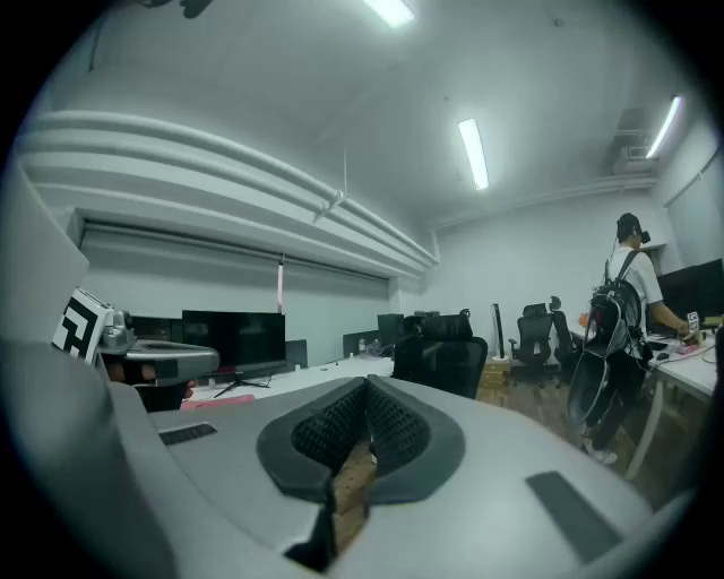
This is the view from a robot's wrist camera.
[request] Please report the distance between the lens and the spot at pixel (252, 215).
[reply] From where the picture was taken, the spot at pixel (252, 215) is about 118 cm away.
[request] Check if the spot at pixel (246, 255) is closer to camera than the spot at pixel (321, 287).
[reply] yes
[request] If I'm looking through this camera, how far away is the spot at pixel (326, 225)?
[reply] Relative to the camera, the spot at pixel (326, 225) sits at a depth of 164 cm.
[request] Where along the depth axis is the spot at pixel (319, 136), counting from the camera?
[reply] From the viewpoint of this photo, the spot at pixel (319, 136) is 151 cm away.
